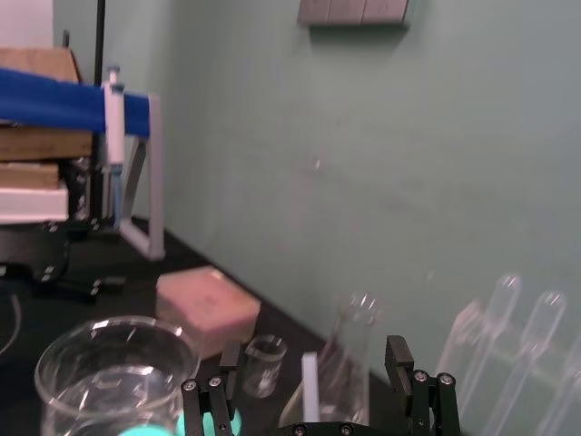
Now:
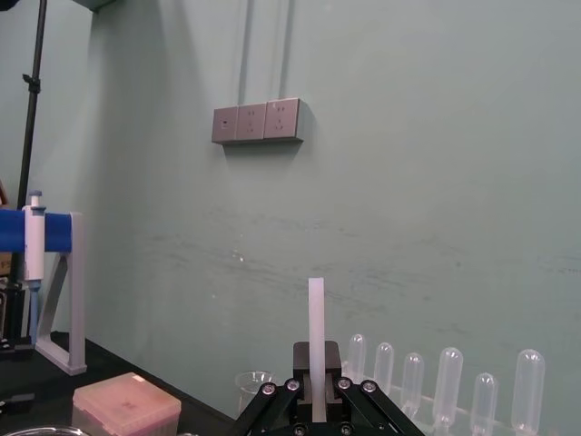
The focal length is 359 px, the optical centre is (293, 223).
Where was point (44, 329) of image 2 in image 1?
[125, 213]
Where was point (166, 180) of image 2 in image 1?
[241, 69]
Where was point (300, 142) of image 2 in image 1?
[406, 28]
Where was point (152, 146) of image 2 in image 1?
[227, 28]
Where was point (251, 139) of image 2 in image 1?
[345, 22]
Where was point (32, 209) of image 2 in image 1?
[111, 87]
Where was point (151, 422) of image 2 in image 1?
[231, 320]
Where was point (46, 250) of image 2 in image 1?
[126, 132]
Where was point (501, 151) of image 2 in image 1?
out of view
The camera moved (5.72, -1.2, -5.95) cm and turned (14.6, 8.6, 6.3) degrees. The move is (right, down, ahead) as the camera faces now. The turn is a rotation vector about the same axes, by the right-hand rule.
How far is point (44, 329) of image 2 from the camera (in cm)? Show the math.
Same point in image 1: (125, 213)
Lens distortion: small
Corrected for the turn = (125, 213) rotated by (-14.6, -8.6, -6.3) degrees = (52, 334)
Parallax in x = 52 − 44 = 8 px, too small to triangulate
Depth by eye ≈ 70.3 cm
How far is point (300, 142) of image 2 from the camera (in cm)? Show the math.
Same point in image 1: (406, 28)
Lens distortion: small
Corrected for the turn = (406, 28) rotated by (-14.6, -8.6, -6.3) degrees = (327, 131)
Parallax in x = 327 − 300 = 27 px
Pixels from centre = 327 − 293 = 34 px
Depth = (focal length × move right − pixels from centre × move ahead) / parallax = (359 × 5.72 − 34 × (-5.95)) / 27 = (2053.48 − (-202.3)) / 27 = 2255.78 / 27 = 83.5 cm
